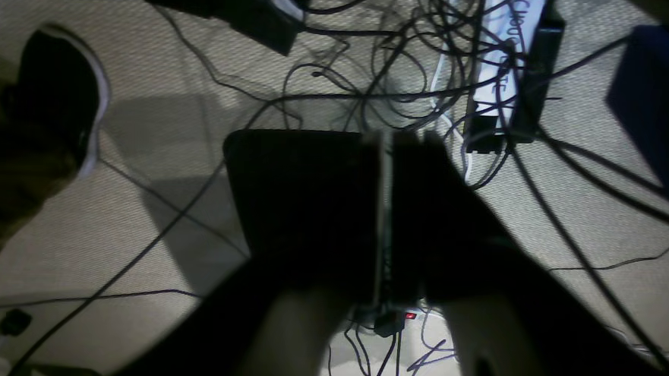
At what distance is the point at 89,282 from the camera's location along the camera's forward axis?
1240 mm

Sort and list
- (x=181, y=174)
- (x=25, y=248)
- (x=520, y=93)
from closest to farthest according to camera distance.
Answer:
(x=520, y=93)
(x=181, y=174)
(x=25, y=248)

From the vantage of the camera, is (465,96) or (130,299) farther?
(130,299)

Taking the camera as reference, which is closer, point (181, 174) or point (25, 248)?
point (181, 174)

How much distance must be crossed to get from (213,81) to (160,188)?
309 mm

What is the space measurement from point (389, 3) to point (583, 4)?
0.32 m

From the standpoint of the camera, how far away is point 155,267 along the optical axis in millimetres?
1148

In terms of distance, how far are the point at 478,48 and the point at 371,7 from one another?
7.76 inches

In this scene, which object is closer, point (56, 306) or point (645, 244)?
point (645, 244)

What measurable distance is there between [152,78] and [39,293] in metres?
0.85

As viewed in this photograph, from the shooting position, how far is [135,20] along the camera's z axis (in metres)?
0.76

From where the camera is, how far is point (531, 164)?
2.660ft

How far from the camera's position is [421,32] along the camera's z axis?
0.70 metres

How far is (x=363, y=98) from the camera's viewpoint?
2.561 feet

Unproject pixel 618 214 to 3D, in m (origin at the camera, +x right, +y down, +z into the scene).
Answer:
(0.645, 0.061, 0.847)

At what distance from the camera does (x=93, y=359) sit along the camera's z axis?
1.47m

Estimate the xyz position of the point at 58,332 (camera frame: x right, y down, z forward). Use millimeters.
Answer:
(-828, 440, 1410)

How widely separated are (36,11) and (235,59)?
0.34m

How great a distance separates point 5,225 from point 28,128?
198mm

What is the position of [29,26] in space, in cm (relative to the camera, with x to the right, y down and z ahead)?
(-52.1, -28.2, 80.0)

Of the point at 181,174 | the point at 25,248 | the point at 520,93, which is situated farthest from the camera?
the point at 25,248

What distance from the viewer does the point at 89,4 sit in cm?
76.1

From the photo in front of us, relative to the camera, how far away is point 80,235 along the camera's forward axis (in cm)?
112.3
